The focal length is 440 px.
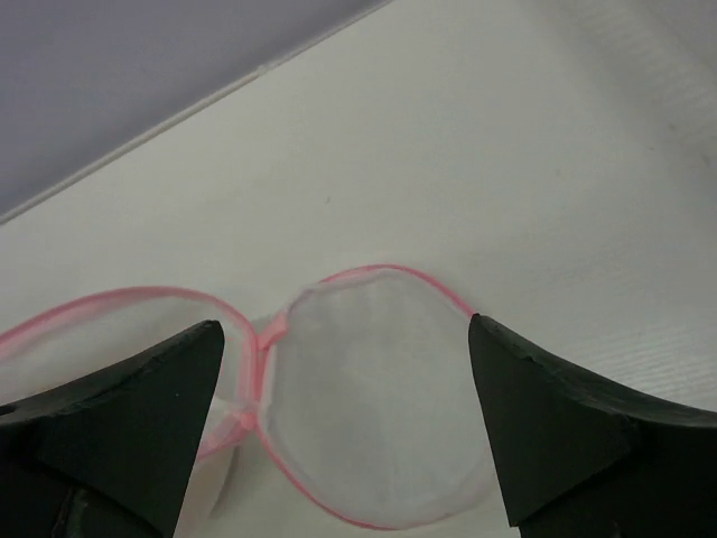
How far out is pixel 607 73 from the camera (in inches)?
12.73

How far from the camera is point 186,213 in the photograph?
17.63 inches

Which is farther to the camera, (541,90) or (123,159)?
(123,159)

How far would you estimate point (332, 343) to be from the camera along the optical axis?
1.083ft

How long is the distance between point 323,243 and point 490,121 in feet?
0.541

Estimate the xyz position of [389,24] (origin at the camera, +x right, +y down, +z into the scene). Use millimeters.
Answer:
(28, -243, 431)

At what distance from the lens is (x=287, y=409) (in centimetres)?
32.5

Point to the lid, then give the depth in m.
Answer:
(370, 415), 0.299 m

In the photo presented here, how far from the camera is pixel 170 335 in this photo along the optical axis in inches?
15.49

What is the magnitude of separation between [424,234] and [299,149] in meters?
0.160

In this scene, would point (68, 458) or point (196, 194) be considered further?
point (196, 194)

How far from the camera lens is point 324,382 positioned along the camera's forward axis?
1.053 ft

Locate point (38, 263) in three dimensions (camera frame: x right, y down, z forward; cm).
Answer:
(-38.2, -1.0, 52.0)

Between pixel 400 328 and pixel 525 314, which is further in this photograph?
pixel 400 328

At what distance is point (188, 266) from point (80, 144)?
0.244 meters

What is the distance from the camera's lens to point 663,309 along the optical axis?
253mm

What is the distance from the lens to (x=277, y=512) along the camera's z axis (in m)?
0.299

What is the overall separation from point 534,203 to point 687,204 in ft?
0.291
